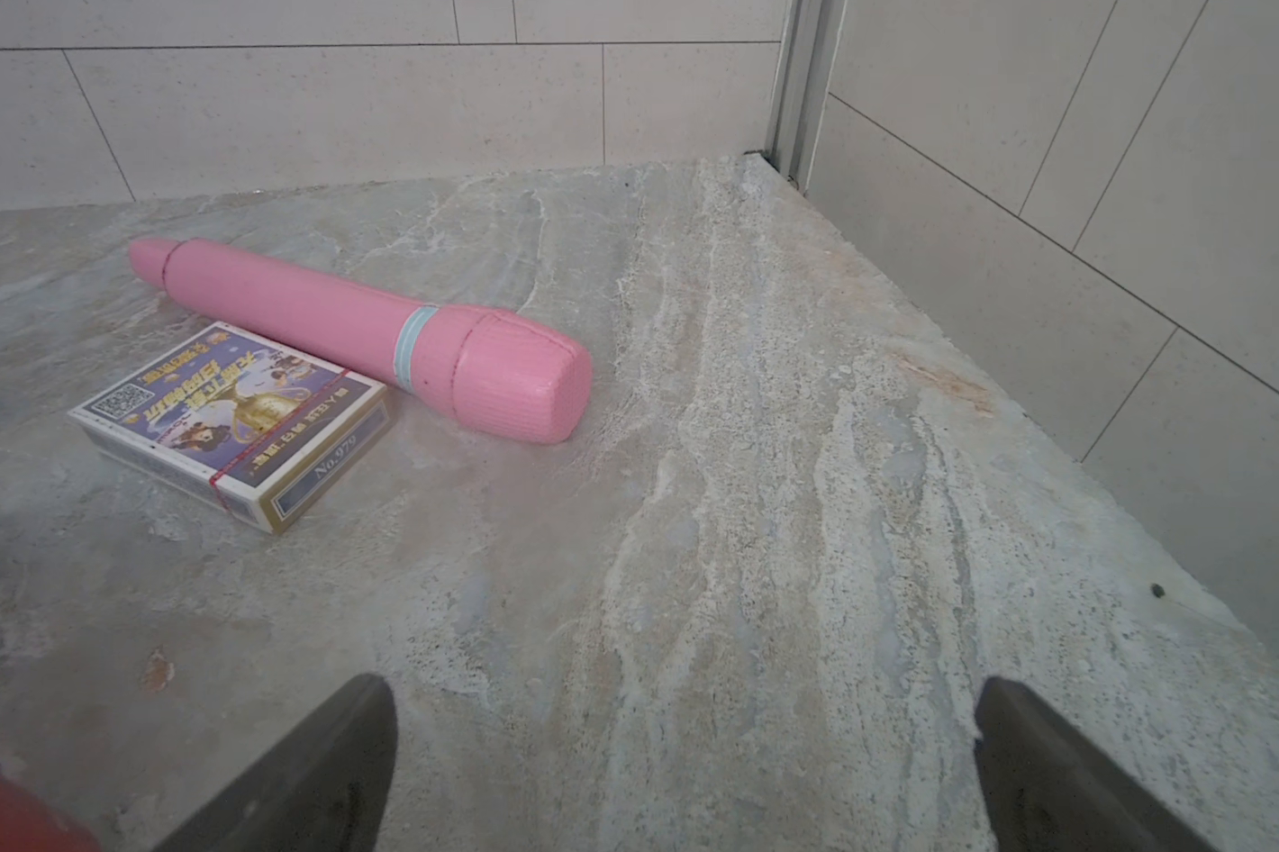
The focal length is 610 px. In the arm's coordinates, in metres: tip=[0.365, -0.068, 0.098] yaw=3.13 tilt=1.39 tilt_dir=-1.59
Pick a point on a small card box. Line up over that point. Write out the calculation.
Small card box: at (234, 423)
Spot straight below the gripper: below the picture
Offset right in the picture: about -0.161 m
Offset up in the picture: about 0.114 m
Picture right, in the arm's axes = (cos(yaw), sin(yaw)) = (cos(3.13), sin(3.13)) = (-1.000, 0.012)
Picture up, in the arm's axes = (-sin(yaw), cos(yaw)) = (-0.012, -1.000)
Move = offset right * picture right + offset up * picture up = -0.161 * (-1.000, 0.012) + 0.114 * (-0.012, -1.000) = (0.160, -0.116) m
New position = tip + move = (0.365, -0.068) + (0.160, -0.116) = (0.525, -0.184) m
Length of the move = sqrt(0.160^2 + (-0.116)^2) = 0.198 m
Already lined up (within 0.02 m)? 0.198 >= 0.02, so no
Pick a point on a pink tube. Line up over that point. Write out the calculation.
Pink tube: at (369, 338)
Spot straight below the gripper: below the picture
Offset right in the picture: about -0.125 m
Offset up in the picture: about 0.150 m
Picture right, in the arm's axes = (cos(yaw), sin(yaw)) = (cos(3.13), sin(3.13)) = (-1.000, 0.012)
Picture up, in the arm's axes = (-sin(yaw), cos(yaw)) = (-0.012, -1.000)
Move = offset right * picture right + offset up * picture up = -0.125 * (-1.000, 0.012) + 0.150 * (-0.012, -1.000) = (0.123, -0.151) m
New position = tip + move = (0.365, -0.068) + (0.123, -0.151) = (0.488, -0.219) m
Length of the move = sqrt(0.123^2 + (-0.151)^2) = 0.195 m
Already lined up (within 0.02 m)? 0.195 >= 0.02, so no
